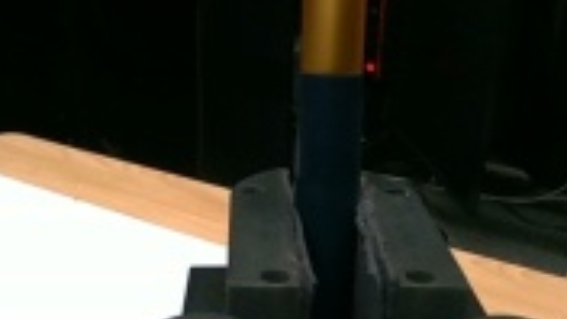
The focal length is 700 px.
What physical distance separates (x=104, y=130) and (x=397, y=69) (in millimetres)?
815

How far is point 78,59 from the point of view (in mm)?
1464

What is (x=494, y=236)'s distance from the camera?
1.835 meters

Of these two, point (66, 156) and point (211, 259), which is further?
point (66, 156)

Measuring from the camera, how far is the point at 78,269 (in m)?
0.395

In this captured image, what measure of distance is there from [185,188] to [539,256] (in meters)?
1.426

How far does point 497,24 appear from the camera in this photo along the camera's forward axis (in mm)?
1572

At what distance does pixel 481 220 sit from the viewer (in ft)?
6.274

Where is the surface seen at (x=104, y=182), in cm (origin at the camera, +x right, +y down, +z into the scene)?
(-13.9, 1.8, 53.9)

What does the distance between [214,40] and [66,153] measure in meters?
0.877

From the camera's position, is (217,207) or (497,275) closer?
(497,275)

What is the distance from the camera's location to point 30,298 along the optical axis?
36.8 cm

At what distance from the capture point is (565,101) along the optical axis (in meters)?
1.733

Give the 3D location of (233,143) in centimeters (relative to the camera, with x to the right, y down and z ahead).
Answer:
(-11.3, -3.4, 156.0)

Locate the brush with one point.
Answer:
(333, 62)

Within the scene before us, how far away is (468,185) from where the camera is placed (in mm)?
1760

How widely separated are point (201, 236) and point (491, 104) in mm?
1307
